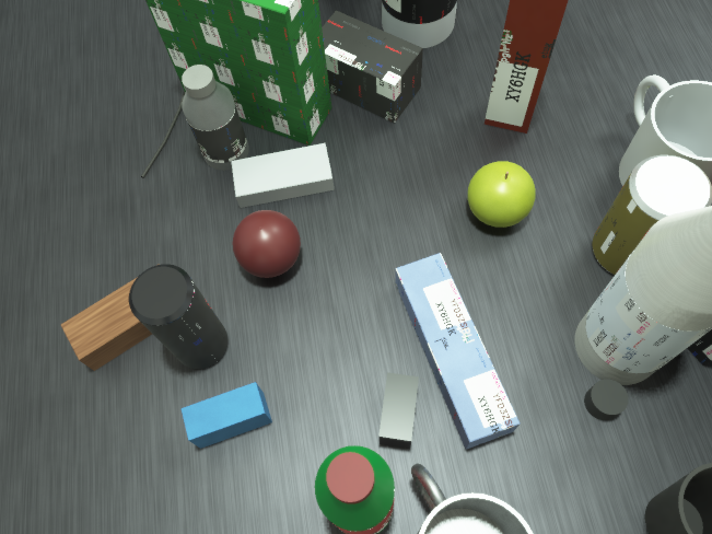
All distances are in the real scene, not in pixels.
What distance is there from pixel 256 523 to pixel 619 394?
0.334 m

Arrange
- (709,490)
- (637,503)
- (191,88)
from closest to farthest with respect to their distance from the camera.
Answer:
(709,490) < (637,503) < (191,88)

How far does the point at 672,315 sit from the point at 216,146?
17.89 inches

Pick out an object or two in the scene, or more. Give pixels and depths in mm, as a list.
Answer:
- box [371, 66]: 698 mm
- block [398, 410]: 575 mm

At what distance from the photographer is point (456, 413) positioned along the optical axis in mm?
577

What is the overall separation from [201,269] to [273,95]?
0.194 meters

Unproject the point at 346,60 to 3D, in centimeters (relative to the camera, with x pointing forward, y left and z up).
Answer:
(70.2, 1.1, 21.9)

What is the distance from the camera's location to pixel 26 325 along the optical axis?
2.184 feet

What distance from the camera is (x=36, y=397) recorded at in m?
0.634

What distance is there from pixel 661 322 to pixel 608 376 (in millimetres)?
139

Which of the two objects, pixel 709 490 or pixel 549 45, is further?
pixel 549 45

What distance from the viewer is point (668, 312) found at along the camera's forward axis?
463 millimetres

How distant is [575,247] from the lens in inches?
26.50

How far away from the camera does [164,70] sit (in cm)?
79.5

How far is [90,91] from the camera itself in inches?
31.00

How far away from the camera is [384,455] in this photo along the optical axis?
598 millimetres

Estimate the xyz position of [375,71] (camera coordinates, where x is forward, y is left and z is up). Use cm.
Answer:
(69.4, -2.0, 20.4)

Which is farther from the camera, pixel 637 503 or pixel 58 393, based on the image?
pixel 58 393
